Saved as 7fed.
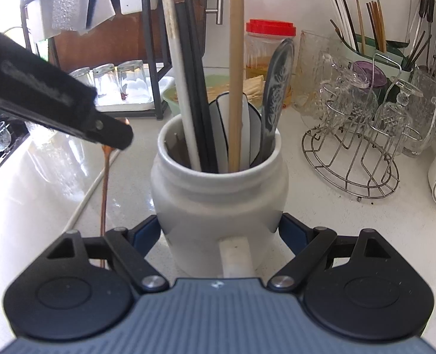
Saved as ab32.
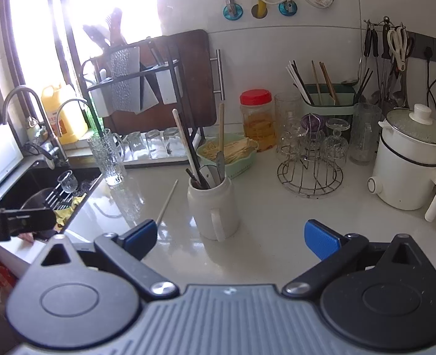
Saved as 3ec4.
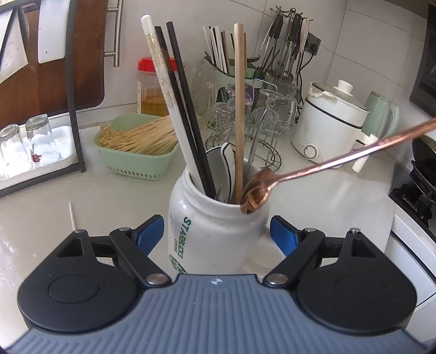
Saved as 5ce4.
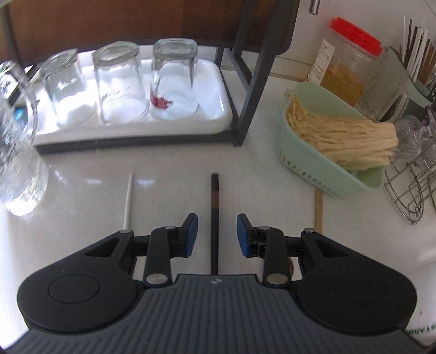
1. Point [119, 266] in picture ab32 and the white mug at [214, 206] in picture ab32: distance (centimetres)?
31.2 cm
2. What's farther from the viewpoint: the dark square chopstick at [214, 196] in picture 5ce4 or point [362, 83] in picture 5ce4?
point [362, 83] in picture 5ce4
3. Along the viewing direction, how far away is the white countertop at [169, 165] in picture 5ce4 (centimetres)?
21.4 cm
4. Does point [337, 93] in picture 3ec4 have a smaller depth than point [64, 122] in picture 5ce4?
no
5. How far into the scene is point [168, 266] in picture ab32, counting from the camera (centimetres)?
42.9 cm
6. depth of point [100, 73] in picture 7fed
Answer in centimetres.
35.3 cm
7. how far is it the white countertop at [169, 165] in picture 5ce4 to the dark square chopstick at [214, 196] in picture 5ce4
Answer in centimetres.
5.9 cm
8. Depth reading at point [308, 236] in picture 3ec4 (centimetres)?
9.1 cm
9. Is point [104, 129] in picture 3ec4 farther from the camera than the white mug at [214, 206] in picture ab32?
no
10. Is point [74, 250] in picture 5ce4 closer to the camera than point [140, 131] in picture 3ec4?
yes
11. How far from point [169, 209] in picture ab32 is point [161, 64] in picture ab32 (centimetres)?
35.0 cm
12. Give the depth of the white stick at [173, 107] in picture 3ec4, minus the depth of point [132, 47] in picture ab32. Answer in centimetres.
-28.9 cm
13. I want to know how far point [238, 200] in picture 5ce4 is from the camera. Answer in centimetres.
20.7 cm
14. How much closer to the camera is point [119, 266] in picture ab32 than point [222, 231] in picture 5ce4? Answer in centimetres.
11.8 cm
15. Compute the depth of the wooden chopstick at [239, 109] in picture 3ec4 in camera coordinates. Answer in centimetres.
16.6 cm
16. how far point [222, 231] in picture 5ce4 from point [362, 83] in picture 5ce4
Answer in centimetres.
31.6 cm
